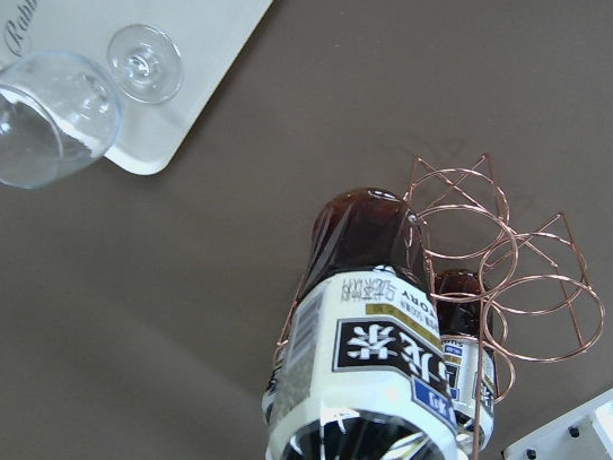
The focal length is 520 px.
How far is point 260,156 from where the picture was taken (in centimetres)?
50.5

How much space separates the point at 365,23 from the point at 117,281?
0.392 m

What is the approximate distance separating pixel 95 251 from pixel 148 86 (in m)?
0.208

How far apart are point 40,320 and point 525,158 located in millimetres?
584

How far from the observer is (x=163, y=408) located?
70.0 cm

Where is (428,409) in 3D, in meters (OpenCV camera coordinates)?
(0.037, 0.054, 0.159)

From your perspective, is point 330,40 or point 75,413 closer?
point 330,40

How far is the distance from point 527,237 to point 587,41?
0.600 feet

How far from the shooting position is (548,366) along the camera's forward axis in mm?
582

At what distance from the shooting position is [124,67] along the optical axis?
47.7 centimetres

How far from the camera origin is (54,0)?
0.456m

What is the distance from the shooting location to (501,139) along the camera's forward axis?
18.31 inches

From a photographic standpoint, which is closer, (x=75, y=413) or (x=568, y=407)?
(x=568, y=407)

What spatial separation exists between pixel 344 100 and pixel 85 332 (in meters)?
0.432

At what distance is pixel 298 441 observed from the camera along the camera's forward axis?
153 mm

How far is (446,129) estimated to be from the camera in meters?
0.467

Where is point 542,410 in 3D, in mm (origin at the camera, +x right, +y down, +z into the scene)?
(278, 213, 615)

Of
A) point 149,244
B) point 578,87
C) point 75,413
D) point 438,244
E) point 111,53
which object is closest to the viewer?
point 578,87

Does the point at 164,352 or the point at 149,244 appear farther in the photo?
the point at 164,352

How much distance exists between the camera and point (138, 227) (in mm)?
564

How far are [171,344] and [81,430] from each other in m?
0.231

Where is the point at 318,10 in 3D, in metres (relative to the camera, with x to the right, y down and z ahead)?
(0.010, -0.184, 0.433)

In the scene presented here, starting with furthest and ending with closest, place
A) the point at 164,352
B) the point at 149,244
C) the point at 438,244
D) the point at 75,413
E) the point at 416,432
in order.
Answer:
the point at 75,413 > the point at 164,352 > the point at 149,244 > the point at 438,244 > the point at 416,432
